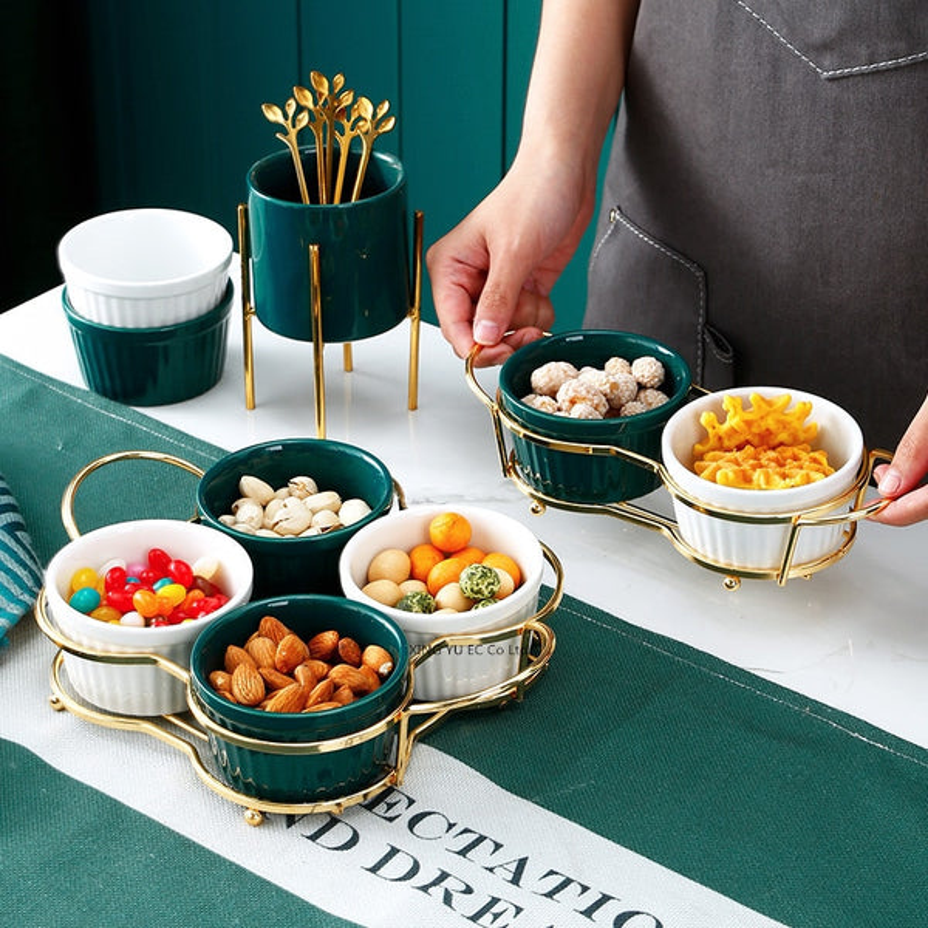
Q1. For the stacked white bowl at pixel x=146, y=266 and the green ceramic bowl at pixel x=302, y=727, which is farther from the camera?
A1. the stacked white bowl

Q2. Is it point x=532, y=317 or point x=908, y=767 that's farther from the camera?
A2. point x=532, y=317

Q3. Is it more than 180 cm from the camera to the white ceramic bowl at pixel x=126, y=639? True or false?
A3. false

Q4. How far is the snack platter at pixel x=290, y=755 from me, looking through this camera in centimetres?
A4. roughly 85.0 cm

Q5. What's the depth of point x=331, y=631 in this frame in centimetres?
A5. roughly 89.6 cm

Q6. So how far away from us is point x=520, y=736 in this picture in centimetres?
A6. roughly 92.8 cm

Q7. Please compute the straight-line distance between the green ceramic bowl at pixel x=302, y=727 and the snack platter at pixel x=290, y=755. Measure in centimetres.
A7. roughly 1.5 cm

